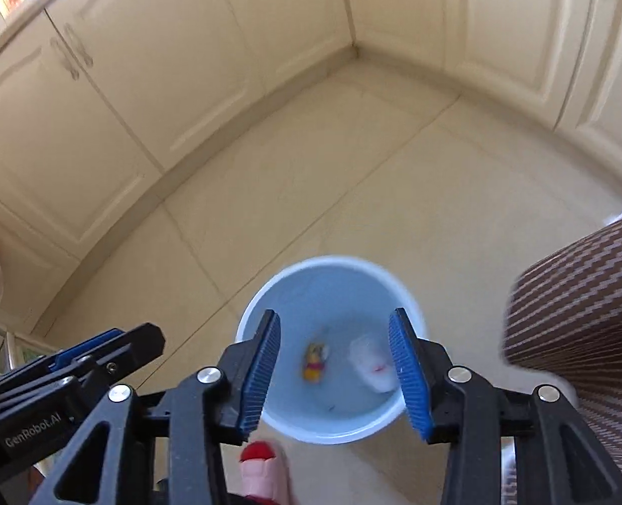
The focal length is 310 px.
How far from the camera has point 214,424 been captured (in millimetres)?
66

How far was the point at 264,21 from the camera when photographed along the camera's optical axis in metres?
0.748

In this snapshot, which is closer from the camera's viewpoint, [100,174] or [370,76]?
[100,174]

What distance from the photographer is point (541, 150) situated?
2.268 ft

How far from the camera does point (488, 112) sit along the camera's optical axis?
0.801 meters

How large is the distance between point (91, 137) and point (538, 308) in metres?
0.996

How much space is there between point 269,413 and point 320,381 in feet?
0.750

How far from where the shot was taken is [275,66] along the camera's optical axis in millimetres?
895

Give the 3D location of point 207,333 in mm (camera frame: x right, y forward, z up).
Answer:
(-253, 710, -197)

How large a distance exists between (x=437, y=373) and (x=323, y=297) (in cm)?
42.7

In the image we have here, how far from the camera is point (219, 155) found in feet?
3.257

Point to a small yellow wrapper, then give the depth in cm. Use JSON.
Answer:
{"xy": [314, 360], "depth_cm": 58.3}

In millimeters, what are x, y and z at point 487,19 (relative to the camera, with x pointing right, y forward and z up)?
(447, 535, 608)

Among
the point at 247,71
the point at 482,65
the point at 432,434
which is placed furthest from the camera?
the point at 247,71

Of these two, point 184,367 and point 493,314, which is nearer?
point 493,314

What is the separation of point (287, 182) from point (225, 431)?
2.704 ft

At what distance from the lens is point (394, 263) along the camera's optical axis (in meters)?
0.671

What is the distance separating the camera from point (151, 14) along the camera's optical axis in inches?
21.03
